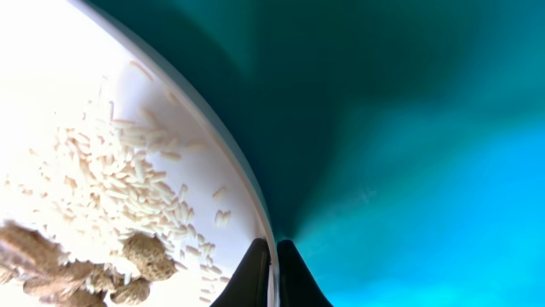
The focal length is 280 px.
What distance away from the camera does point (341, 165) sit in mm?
84

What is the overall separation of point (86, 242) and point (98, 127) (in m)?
0.047

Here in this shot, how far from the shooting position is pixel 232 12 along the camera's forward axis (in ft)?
0.215

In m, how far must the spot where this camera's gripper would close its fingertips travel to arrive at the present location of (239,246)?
0.011

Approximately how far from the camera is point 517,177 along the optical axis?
0.077 metres

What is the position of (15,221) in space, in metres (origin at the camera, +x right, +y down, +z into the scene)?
(-0.091, 0.024, 0.097)

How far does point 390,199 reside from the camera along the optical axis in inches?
3.45

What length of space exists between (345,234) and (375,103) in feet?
0.164

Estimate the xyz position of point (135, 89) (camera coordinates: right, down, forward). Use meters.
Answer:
(-0.036, -0.017, 0.073)

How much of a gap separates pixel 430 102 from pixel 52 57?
97 mm

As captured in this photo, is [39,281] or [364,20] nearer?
[364,20]

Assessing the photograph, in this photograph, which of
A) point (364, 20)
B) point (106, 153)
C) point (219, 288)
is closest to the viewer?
point (364, 20)

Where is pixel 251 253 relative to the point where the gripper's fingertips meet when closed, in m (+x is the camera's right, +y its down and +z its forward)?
(-0.005, -0.005, -0.016)

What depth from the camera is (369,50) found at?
2.58 inches

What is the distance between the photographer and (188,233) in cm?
9.6

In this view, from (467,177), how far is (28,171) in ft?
0.443

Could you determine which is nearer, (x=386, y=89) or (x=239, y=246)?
(x=386, y=89)

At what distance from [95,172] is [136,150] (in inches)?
0.66

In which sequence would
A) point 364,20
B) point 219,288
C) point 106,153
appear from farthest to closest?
point 219,288
point 106,153
point 364,20

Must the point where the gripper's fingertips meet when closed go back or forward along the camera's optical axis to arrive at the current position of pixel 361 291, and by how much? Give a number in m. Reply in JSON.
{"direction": "forward", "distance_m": 0.019}

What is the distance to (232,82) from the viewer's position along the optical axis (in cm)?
7.5

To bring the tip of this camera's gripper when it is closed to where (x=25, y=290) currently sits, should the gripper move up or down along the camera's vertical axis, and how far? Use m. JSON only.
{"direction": "down", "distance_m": 0.022}

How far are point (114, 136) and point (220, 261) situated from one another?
2.23 inches

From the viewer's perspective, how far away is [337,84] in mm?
71

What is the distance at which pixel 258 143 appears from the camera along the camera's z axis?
0.275 ft

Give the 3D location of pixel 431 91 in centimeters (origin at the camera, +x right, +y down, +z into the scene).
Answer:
(3.9, -1.6, 6.8)

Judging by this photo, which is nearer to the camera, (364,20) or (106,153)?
(364,20)
